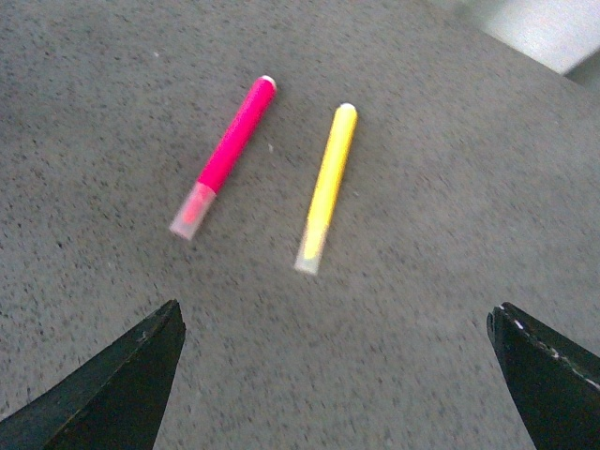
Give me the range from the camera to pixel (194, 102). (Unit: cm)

Somewhere near 27.5cm.

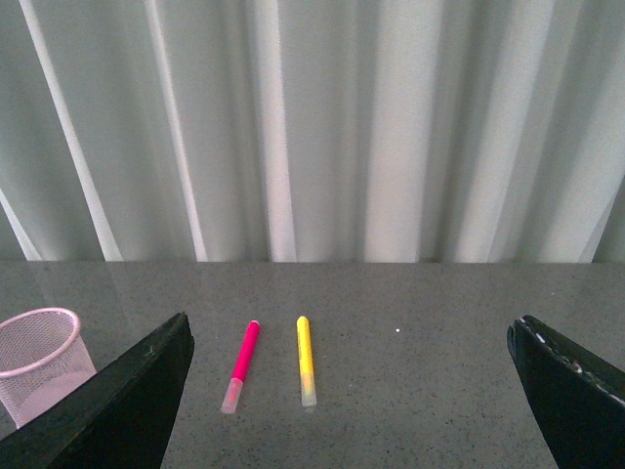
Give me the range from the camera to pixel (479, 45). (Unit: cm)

Somewhere near 52.1cm.

